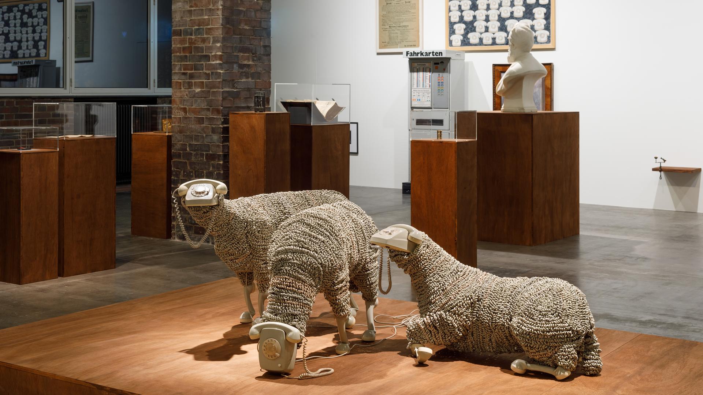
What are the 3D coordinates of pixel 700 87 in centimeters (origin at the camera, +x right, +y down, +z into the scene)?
(375, -118, 852)

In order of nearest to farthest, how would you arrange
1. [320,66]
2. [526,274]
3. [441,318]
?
1. [441,318]
2. [526,274]
3. [320,66]

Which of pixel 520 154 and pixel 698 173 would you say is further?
pixel 698 173

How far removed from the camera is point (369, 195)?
10.2m

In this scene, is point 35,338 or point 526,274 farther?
point 526,274

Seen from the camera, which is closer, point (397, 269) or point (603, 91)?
point (397, 269)

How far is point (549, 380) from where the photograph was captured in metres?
3.11

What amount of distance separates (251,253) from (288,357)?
829 mm

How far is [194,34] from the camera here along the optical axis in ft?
21.7

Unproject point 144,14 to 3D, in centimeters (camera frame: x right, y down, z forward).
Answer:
(-301, -266, 1153)

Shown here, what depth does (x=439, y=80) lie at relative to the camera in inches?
395

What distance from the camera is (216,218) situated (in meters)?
3.63

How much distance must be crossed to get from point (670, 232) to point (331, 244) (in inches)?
203

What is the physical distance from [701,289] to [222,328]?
309 centimetres

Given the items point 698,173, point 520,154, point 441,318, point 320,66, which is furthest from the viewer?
point 320,66

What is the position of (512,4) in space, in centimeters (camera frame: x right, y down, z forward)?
(196, -235, 968)

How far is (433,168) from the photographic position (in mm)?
5375

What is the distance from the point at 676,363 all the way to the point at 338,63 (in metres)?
8.51

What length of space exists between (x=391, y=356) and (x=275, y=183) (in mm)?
2932

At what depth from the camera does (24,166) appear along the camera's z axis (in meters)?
5.14

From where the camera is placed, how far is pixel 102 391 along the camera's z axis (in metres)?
3.06

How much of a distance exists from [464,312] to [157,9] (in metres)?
9.53

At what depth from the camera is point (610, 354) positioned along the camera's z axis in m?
3.47
